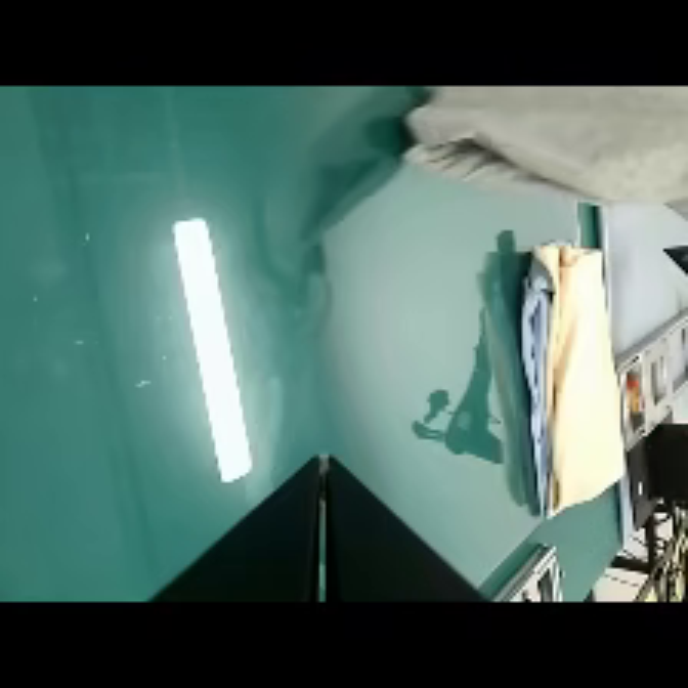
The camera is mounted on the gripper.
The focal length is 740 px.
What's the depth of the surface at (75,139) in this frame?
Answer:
41 centimetres.
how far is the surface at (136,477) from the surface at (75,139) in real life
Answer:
20 centimetres.
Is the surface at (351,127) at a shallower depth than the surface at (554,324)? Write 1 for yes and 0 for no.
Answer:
1
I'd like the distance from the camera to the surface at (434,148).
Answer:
65 centimetres.
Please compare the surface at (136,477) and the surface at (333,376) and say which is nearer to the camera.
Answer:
The surface at (136,477).
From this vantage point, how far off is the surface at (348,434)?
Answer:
59 centimetres.
